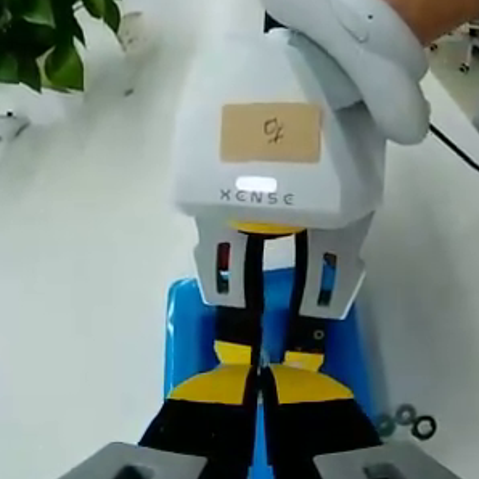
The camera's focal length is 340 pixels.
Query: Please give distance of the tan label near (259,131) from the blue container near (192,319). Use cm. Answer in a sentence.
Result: As the crow flies, the tan label near (259,131) to the blue container near (192,319) is 18.8cm.
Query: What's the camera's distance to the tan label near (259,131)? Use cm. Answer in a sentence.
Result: The tan label near (259,131) appears at a camera distance of 8.5cm.
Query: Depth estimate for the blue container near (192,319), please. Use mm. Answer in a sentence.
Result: From where the picture was taken, the blue container near (192,319) is about 237mm away.
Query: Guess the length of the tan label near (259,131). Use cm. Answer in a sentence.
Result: The length of the tan label near (259,131) is about 2.6cm.
